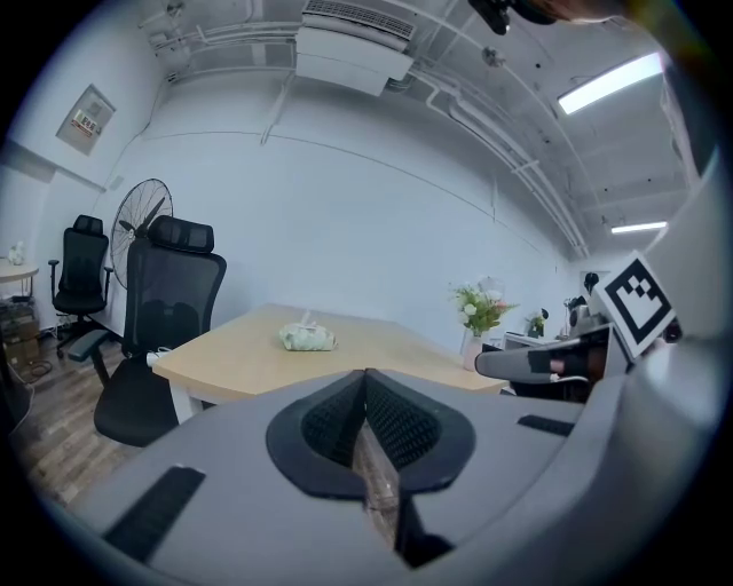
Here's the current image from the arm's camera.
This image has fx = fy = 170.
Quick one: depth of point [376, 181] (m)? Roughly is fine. Maybe 1.3 meters.
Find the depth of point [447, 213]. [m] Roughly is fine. Depth: 1.5 meters.
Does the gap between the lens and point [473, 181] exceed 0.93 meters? yes
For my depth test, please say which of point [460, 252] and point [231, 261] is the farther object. Point [460, 252] is farther.
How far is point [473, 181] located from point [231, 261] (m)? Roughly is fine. Straight line: 2.6 meters.
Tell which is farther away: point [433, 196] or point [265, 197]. My answer is point [433, 196].
